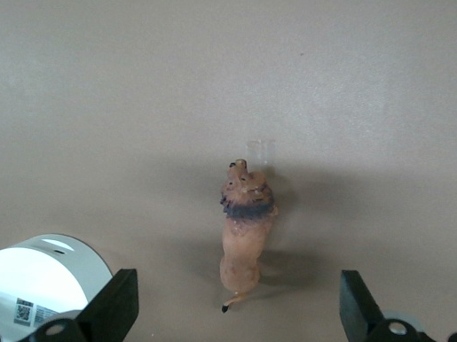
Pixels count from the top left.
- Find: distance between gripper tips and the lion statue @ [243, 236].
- 5.5 centimetres
